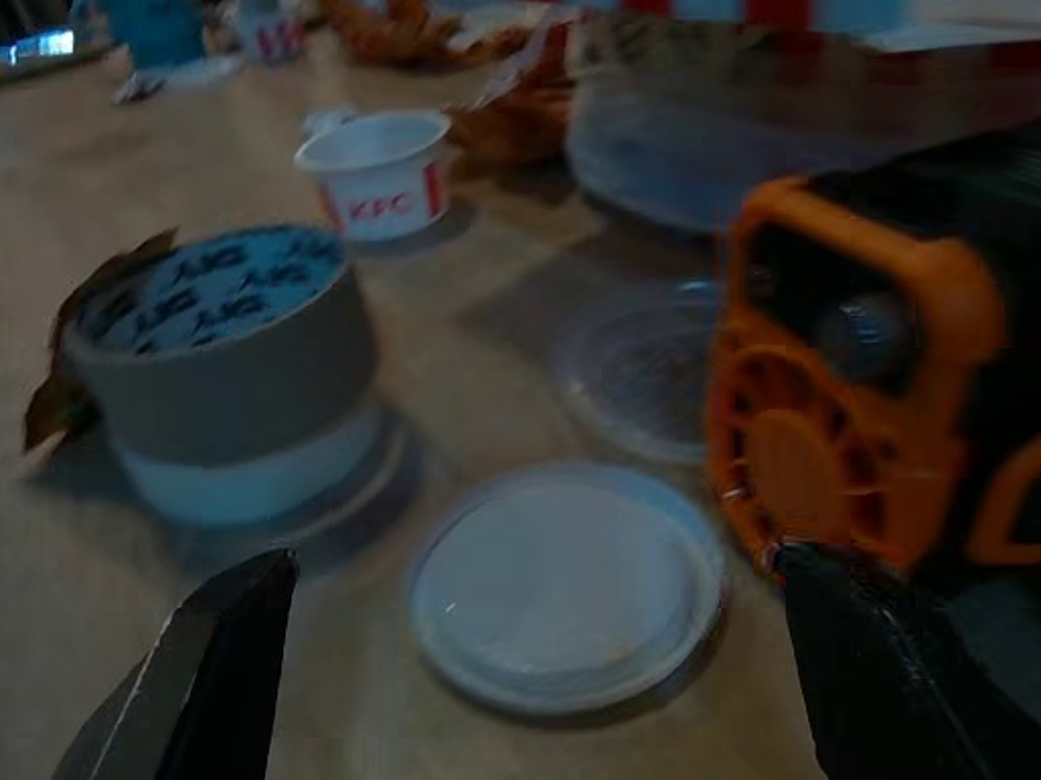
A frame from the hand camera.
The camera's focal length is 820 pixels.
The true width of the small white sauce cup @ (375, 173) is sixty-two millimetres.
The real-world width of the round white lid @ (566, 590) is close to seventy millimetres.
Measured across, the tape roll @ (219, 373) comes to seventy-three millimetres.
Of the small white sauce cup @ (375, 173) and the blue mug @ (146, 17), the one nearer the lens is the small white sauce cup.
